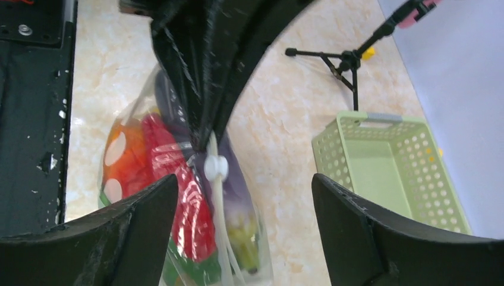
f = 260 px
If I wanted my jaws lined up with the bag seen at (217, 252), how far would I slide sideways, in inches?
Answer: 0.7 in to the left
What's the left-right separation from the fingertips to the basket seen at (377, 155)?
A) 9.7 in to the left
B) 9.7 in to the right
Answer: B) 9.7 in to the right
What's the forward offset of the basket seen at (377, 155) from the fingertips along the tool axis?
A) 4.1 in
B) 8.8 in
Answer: B) 8.8 in
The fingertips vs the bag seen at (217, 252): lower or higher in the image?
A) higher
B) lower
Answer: A) higher
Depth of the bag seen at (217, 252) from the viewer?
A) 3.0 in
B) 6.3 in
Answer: B) 6.3 in
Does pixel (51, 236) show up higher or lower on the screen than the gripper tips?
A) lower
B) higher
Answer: A) lower
